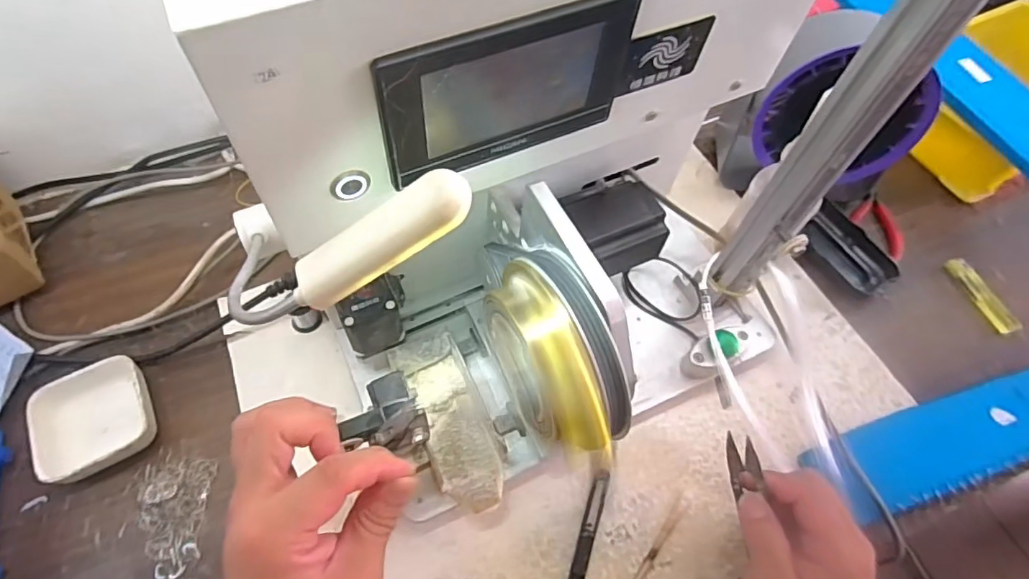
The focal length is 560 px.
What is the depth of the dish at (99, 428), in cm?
45.3
